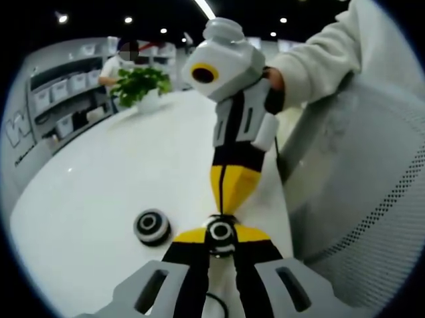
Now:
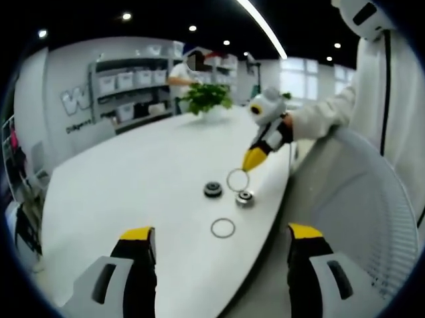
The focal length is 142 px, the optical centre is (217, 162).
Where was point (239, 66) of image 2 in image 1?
[178, 53]
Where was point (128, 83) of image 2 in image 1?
[62, 92]
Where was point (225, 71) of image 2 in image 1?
[163, 61]
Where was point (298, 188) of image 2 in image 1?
[305, 180]
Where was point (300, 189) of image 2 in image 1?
[310, 181]
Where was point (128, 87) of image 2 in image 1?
[63, 97]
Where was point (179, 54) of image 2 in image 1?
[114, 49]
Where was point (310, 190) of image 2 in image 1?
[335, 182]
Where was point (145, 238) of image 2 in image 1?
on the gripper
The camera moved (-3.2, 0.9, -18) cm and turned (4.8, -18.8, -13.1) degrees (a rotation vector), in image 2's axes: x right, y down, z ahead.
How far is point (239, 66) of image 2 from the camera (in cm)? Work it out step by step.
Match in image 1: (178, 53)
Lens distortion: too large to triangulate
Depth by eye ~ 447.8 cm
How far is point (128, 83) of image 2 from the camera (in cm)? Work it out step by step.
Match in image 1: (62, 92)
Lens distortion: too large to triangulate
Depth by eye ~ 163.7 cm
